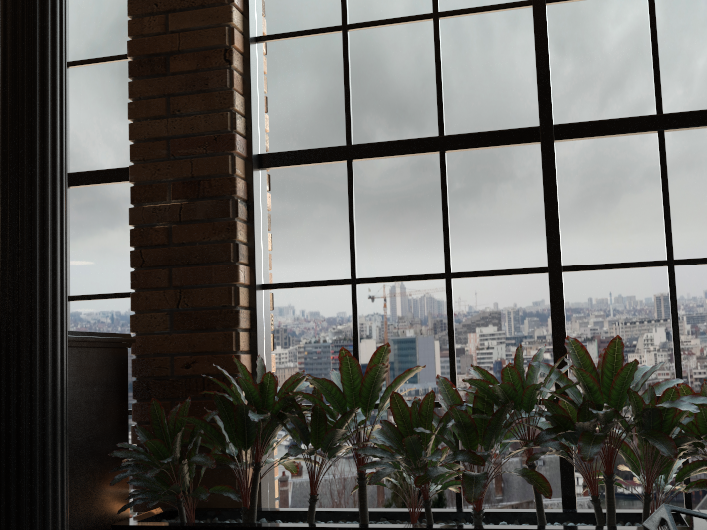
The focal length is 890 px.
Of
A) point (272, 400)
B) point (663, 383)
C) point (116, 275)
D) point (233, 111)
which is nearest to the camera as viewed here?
point (663, 383)

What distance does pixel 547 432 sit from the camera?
9.21 feet

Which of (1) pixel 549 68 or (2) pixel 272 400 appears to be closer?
(2) pixel 272 400

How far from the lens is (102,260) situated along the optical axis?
12.8ft

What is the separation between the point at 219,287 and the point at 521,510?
4.71ft

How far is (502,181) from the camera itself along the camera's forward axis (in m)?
3.51

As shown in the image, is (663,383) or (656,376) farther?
(656,376)

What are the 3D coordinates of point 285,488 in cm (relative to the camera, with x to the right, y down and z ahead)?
(-28, 91, 360)

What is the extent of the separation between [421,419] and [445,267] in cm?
73

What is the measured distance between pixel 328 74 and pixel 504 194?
0.91 m

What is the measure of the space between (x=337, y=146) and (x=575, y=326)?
1208 mm

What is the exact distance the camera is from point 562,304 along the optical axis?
3.32m

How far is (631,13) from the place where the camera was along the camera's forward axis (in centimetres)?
345

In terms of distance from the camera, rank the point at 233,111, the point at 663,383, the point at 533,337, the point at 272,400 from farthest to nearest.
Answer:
1. the point at 233,111
2. the point at 533,337
3. the point at 272,400
4. the point at 663,383

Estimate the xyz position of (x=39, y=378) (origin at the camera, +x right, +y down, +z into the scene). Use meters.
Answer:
(-0.88, 0.32, 2.47)

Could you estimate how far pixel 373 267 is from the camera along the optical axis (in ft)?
11.8

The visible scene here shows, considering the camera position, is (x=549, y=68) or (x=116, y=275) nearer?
(x=549, y=68)

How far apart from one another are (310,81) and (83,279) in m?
1.33

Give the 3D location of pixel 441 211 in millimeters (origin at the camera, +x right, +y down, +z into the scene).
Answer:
(355, -216, 3558)

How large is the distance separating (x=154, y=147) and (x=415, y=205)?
1110mm

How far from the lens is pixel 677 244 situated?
3323mm

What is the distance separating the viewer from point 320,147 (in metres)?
3.71

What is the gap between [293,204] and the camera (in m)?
3.72
